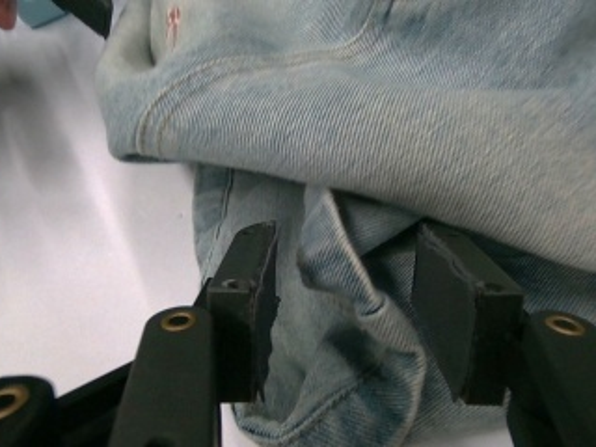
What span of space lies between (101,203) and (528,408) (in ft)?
0.612

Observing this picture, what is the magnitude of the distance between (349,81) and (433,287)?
49 millimetres

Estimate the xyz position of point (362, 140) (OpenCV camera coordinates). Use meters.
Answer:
(0.015, -0.020, 0.095)

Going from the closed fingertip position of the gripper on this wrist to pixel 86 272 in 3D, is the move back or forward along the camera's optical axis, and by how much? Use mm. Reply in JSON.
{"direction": "forward", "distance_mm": 60}

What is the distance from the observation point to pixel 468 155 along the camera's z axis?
0.091 m

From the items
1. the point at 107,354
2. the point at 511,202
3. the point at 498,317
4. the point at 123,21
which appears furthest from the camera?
the point at 123,21

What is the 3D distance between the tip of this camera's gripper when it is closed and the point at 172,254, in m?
0.086

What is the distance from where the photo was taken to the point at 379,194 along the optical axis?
8.4 cm

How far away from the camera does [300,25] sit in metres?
0.128

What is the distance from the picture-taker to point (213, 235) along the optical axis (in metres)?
0.160

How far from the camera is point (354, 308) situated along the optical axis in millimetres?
83

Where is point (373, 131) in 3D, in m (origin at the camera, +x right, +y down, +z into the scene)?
(0.018, -0.022, 0.095)

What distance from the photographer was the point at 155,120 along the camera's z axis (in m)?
0.099

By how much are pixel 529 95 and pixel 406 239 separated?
0.041 meters

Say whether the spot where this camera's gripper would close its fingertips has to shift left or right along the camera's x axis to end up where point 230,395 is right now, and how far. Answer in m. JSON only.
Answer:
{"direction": "left", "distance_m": 0.023}

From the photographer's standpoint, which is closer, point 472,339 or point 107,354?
point 472,339

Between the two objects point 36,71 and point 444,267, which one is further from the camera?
point 36,71

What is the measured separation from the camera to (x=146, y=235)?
0.178 meters

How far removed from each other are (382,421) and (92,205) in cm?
16.8

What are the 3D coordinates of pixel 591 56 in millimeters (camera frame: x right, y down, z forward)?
(84, -48, 113)

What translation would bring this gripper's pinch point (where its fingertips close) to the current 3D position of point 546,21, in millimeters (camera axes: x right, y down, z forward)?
(61, -65, 2)

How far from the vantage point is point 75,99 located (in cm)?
24.0

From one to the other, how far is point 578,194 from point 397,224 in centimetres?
4.2

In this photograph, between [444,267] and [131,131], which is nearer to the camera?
[444,267]

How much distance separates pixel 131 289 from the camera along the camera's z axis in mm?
164

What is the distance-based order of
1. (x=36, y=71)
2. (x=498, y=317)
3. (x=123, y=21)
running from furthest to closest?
(x=36, y=71)
(x=123, y=21)
(x=498, y=317)

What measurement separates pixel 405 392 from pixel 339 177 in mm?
45
